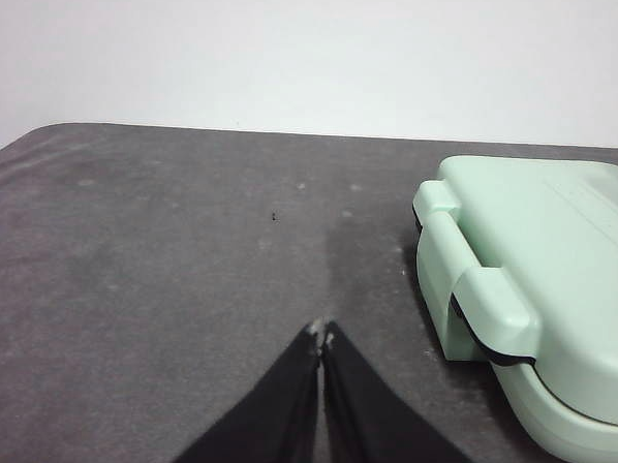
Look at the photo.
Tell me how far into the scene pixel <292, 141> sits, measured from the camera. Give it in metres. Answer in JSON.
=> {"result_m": 0.684}
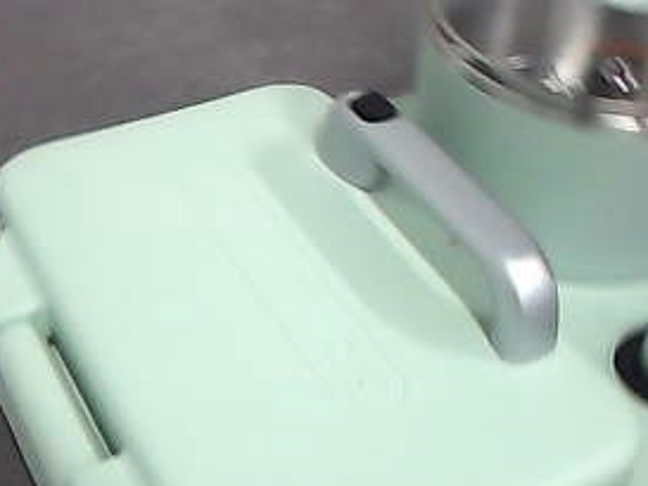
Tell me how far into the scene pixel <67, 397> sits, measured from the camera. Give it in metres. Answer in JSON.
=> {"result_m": 0.387}
